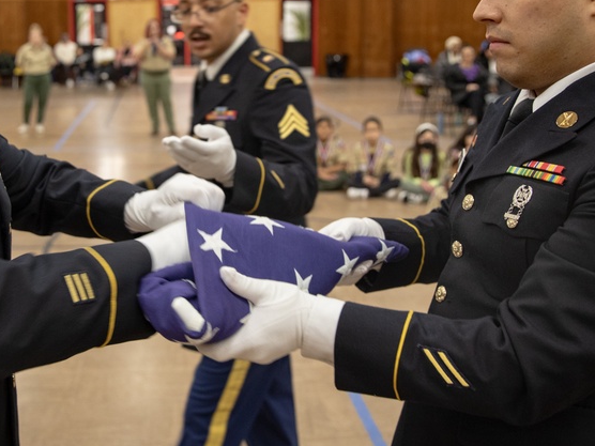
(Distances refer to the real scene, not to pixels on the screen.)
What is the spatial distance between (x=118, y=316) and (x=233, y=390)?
1354 mm

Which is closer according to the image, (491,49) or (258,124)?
(491,49)

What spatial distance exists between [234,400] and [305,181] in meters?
0.93

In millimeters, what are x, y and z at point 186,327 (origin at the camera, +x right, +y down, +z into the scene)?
(-206, 194, 1506)

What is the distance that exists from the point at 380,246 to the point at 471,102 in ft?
38.2

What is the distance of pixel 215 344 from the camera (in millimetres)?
1613

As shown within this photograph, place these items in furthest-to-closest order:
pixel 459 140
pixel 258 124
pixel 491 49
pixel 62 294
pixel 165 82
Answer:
pixel 165 82
pixel 459 140
pixel 258 124
pixel 491 49
pixel 62 294

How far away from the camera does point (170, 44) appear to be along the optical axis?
43.0ft

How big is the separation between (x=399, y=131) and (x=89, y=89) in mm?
10110

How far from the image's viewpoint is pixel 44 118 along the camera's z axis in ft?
44.7

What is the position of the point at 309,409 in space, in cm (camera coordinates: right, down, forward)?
(6, 95, 426)

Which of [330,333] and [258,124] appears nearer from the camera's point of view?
[330,333]

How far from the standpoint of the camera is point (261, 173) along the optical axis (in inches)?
120

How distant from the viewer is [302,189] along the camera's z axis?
3.24 m

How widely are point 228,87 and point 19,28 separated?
19514 mm

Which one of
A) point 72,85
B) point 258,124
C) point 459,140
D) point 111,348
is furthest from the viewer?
point 72,85

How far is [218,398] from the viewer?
2.84m

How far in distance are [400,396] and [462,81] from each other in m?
12.6

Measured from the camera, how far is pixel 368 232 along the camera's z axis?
2.23 metres

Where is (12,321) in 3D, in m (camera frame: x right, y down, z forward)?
(-0.51, 0.18, 1.42)

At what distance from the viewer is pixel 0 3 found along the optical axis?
20740 millimetres

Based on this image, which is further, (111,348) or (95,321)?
(111,348)

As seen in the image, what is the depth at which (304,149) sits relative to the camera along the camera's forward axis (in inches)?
133
